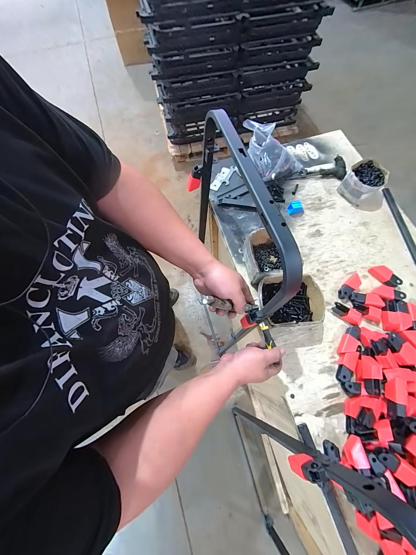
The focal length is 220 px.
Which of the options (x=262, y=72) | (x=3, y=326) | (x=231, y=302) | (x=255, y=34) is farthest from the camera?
(x=262, y=72)

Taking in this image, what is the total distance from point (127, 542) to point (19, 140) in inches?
67.77

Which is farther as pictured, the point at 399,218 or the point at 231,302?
the point at 399,218

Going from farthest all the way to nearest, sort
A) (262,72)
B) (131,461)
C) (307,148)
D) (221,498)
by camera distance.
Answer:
(262,72) → (221,498) → (307,148) → (131,461)

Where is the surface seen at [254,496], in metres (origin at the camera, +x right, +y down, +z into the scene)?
(0.241, 1.137, 1.140)

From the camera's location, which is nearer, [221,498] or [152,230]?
[152,230]

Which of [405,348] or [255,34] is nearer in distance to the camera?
[405,348]

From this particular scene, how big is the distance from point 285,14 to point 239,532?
2.881 meters

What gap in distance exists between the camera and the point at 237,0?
1.212 m

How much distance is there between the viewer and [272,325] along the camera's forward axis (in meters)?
0.550

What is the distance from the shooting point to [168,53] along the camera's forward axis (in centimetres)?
129.7

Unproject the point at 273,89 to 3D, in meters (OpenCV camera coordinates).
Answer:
(0.494, -1.423, 1.665)

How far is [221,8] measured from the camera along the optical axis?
1.207 meters

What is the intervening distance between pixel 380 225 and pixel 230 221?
20.30 inches

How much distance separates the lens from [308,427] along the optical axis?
0.536 metres

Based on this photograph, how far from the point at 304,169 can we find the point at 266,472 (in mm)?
1493

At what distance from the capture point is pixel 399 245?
2.391 feet

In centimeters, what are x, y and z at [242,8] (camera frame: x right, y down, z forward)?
(19.3, -151.1, 123.6)

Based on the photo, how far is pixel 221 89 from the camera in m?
1.563

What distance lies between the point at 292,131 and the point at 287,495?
257.7 cm

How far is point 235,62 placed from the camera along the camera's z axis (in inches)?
55.78

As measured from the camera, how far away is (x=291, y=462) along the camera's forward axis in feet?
1.533

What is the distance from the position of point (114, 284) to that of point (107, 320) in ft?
0.162
